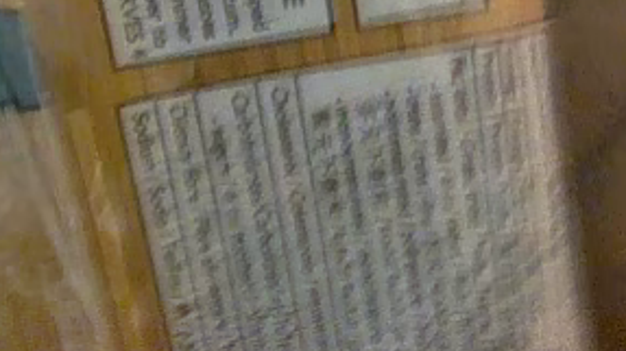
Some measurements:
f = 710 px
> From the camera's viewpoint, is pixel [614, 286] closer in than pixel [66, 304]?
No
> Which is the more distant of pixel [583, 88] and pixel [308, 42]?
Pixel [583, 88]
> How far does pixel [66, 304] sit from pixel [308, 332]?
Roughly 24 mm
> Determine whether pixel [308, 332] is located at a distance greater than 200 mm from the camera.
No
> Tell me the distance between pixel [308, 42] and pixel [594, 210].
Roughly 46 mm
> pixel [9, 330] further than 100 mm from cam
No
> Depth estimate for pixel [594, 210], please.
Roughly 89 mm
